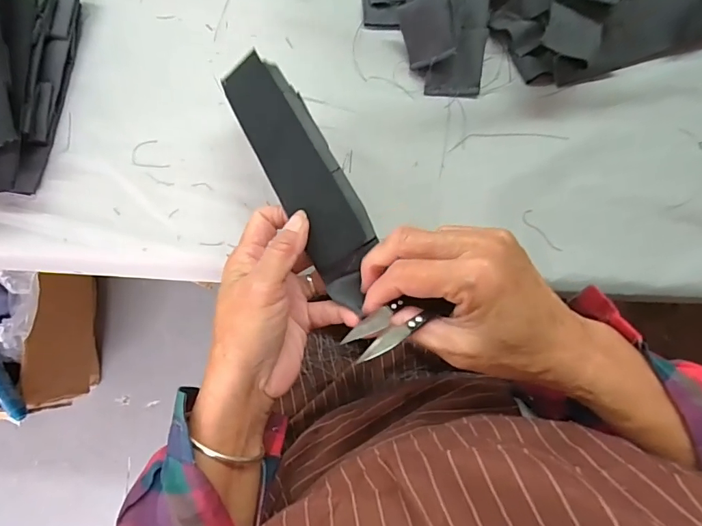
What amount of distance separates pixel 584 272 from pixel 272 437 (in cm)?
29.0

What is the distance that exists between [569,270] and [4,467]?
54.02 inches

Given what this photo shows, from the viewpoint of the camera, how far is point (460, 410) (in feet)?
1.12

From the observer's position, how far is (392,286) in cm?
25.5

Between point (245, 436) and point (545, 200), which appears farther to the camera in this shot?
point (545, 200)

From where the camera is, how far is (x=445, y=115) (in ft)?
1.29

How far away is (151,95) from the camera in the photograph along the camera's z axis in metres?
0.40

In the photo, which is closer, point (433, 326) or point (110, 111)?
point (433, 326)

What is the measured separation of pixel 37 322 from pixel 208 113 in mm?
714

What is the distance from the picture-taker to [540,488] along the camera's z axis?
0.19 metres

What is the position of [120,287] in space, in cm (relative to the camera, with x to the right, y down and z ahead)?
(-60.7, 6.6, 113.1)

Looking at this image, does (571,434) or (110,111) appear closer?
(571,434)

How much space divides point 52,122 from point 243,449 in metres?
0.35

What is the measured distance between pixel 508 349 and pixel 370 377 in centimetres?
23.0

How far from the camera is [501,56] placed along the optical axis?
40.8 cm

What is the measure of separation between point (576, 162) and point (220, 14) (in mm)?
341

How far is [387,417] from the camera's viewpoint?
14.44 inches

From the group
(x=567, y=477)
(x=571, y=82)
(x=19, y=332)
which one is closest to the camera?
(x=567, y=477)

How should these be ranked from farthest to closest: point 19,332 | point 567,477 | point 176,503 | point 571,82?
1. point 19,332
2. point 571,82
3. point 176,503
4. point 567,477

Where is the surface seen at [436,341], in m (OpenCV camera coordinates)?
(0.046, 0.043, 0.254)

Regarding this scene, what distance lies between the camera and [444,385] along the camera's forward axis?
1.191 feet

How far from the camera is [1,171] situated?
14.41 inches

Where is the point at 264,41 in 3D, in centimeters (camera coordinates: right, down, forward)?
(-8.0, -20.3, 40.6)
